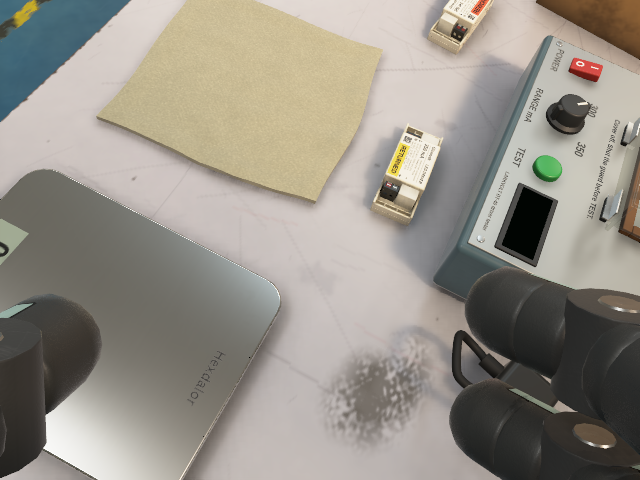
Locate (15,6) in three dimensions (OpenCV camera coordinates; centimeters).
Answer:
(-79.1, -60.7, 157.8)

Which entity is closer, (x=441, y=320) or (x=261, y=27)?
(x=441, y=320)

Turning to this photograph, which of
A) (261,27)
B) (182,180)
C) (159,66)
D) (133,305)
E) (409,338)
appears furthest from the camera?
(261,27)

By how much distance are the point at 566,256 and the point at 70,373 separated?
0.378m

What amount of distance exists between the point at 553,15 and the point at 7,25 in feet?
4.577

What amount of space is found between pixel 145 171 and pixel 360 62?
234mm

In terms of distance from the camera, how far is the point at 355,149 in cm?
54.0

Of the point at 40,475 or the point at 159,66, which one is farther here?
the point at 159,66

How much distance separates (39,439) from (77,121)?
1.434 feet

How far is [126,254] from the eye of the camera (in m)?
0.438

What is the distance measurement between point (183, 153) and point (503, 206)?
258 millimetres

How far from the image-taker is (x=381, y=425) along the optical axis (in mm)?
423

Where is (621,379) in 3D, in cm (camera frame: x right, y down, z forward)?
(5.3, 2.4, 10.6)

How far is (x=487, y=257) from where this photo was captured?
16.70 inches

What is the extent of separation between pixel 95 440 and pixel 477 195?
31.1 cm

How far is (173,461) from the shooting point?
0.375 meters

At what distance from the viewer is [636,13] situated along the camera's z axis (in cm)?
62.8

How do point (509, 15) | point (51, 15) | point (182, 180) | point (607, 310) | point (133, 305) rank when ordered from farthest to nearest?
point (51, 15) → point (509, 15) → point (182, 180) → point (133, 305) → point (607, 310)

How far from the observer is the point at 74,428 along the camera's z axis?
376mm

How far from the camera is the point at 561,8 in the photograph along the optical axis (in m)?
0.669

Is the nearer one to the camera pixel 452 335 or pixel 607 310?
pixel 607 310

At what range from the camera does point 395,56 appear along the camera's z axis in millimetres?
606

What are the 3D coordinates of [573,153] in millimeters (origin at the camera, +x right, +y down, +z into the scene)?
(201, -69, 482)
